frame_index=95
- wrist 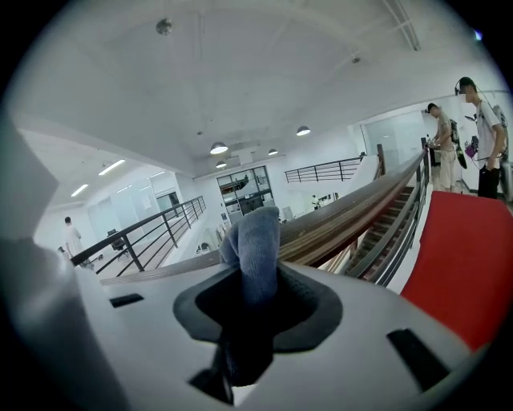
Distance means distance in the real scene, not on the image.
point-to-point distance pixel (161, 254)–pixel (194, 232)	1.73 m
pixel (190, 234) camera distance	3.42 m
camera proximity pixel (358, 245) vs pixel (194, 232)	pixel (358, 245)
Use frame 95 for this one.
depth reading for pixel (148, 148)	2.04 m
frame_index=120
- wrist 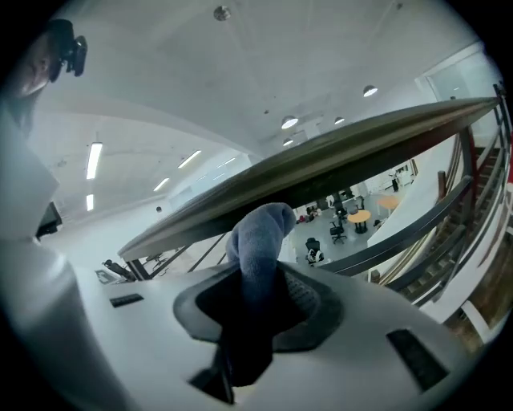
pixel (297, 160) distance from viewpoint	0.16 m
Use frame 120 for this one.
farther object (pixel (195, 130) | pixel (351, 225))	pixel (351, 225)
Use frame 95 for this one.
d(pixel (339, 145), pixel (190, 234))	6.48 m
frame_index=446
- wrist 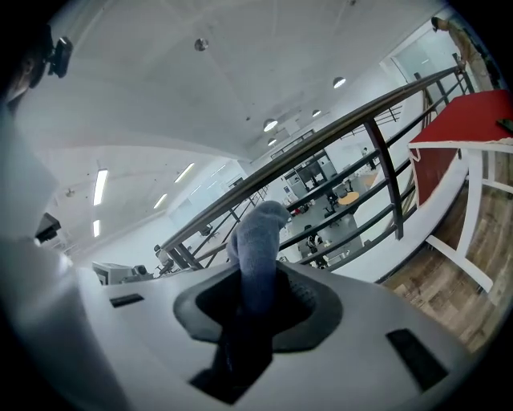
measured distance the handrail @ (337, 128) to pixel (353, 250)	4.89 m
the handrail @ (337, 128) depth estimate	0.50 m
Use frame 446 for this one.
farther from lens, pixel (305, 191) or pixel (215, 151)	pixel (305, 191)
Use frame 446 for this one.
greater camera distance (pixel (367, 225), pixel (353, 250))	pixel (353, 250)
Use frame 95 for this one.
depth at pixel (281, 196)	8.79 m
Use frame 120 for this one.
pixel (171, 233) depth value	0.26 m
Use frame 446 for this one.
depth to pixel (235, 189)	0.66 m
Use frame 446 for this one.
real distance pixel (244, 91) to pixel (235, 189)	4.13 m
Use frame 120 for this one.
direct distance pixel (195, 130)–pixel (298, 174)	2.30 m
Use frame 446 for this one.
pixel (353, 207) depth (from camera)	0.64 m
